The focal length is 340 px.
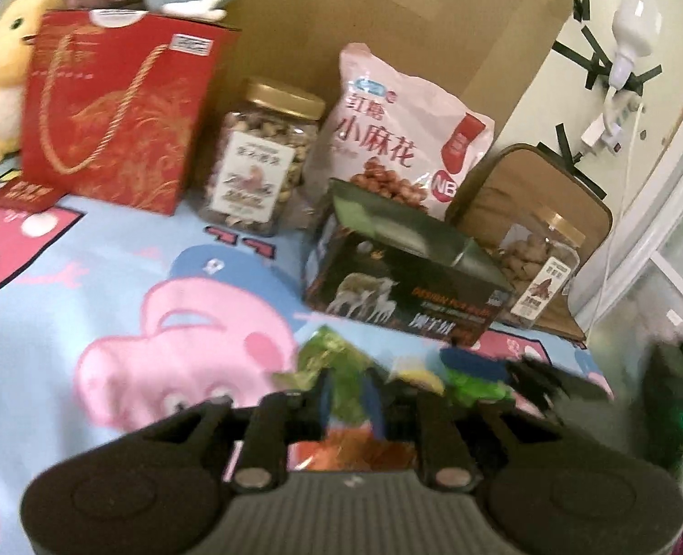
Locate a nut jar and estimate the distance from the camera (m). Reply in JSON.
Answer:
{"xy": [267, 162], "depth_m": 0.304}

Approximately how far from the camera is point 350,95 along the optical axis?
340mm

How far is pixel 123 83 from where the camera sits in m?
0.214

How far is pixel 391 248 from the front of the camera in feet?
0.873

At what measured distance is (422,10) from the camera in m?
0.313

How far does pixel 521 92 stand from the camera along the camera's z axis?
39.0 centimetres

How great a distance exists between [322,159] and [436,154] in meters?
0.140

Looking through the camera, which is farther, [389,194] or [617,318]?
[617,318]

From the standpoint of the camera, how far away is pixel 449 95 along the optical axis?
38.4cm

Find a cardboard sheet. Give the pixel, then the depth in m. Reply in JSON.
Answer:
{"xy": [390, 30], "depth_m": 0.330}

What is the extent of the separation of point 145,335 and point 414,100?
366mm

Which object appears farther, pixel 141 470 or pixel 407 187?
pixel 407 187

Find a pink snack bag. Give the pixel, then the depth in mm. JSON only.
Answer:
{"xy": [399, 135], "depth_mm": 361}

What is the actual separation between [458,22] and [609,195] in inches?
18.48

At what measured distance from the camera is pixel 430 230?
0.342m

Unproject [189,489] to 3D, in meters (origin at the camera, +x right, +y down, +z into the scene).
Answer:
(-0.029, 0.040, 0.051)

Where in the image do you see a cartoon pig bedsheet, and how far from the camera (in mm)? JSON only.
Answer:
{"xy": [131, 267], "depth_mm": 235}

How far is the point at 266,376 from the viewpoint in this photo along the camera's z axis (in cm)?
21.9

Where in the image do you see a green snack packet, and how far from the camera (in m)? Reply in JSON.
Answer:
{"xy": [345, 376], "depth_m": 0.242}

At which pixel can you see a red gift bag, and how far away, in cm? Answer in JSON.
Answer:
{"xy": [113, 121], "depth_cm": 23.3}

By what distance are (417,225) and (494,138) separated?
0.239 m

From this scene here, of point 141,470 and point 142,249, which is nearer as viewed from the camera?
point 141,470

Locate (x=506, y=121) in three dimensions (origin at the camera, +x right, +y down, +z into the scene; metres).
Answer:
(0.240, -0.234, 0.421)
